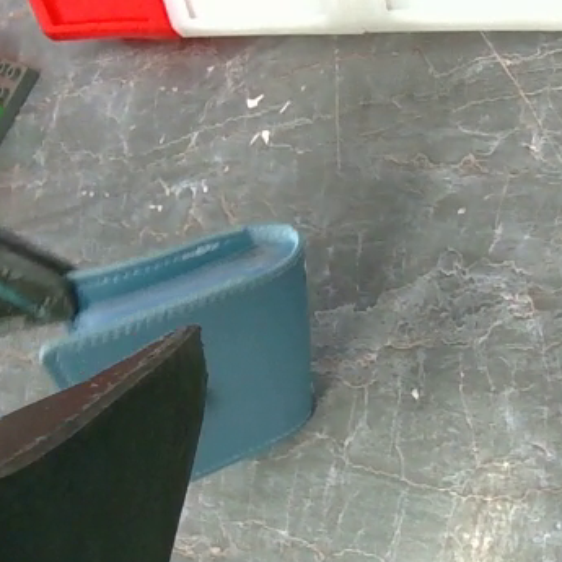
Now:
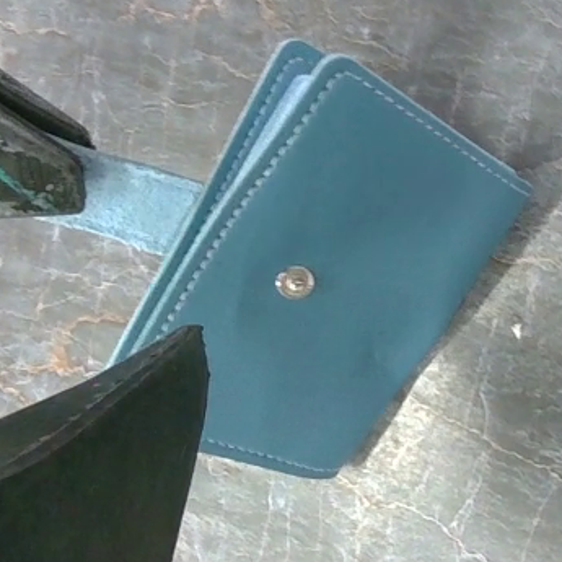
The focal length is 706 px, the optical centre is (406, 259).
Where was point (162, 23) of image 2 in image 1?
[161, 240]
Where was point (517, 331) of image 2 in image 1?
[415, 394]
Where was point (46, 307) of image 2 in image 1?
hidden
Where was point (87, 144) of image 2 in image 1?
moved
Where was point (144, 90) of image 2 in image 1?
hidden
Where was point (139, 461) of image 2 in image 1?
on the gripper
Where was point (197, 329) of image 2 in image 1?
on the gripper
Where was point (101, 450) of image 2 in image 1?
on the gripper
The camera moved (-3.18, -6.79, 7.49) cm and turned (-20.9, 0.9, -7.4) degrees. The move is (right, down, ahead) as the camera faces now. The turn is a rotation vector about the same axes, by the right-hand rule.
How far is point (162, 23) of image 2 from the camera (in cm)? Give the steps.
Match in image 1: (161, 240)
Lens distortion: small
With the camera's turn undone = (161, 240) rotated by (20.9, -0.9, 7.4) degrees = (148, -70)
Disparity in y = -70 - 23 = -93 px
Pixels from centre = -70 - 259 = -329 px
Depth = (focal length × move down - pixels from centre × move ahead) / disparity = (706 × (-6.79) - (-329) × 7.49) / (-93) = (-4793.74 - (-2464.21)) / (-93) = -2329.53 / (-93) = 25.0 cm
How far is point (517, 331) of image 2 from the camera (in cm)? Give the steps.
Match in image 1: (415, 394)
Lens distortion: small
With the camera's turn undone = (415, 394) rotated by (20.9, -0.9, 7.4) degrees = (403, 134)
Disparity in y = 134 - 331 = -197 px
Pixels from centre = 134 - 259 = -125 px
Depth = (focal length × move down - pixels from centre × move ahead) / disparity = (706 × (-6.79) - (-125) × 7.49) / (-197) = (-4793.74 - (-936.25)) / (-197) = -3857.49 / (-197) = 19.6 cm
